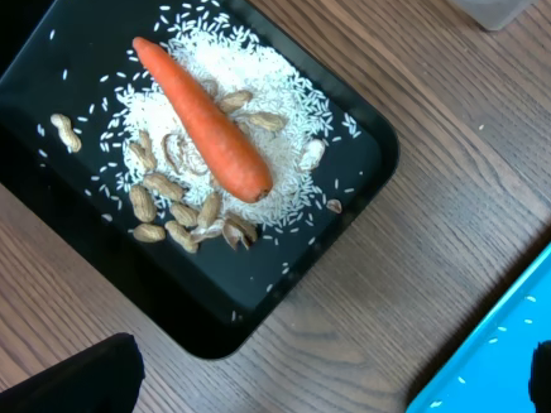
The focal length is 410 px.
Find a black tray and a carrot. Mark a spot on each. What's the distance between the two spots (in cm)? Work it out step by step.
Black tray: at (0, 89), depth ≈ 28.8 cm
Carrot: at (239, 168), depth ≈ 23.7 cm
Difference in the image plane ≈ 19.3 cm
Depth difference = 28.8 − 23.7 = 5.1 cm
Straight-line distance = √(difference in the image plane² + depth difference²) = √(19.3² + 5.1²) = 20.0 cm
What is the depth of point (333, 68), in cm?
26.7
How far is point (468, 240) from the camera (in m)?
0.268
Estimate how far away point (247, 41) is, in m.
0.265
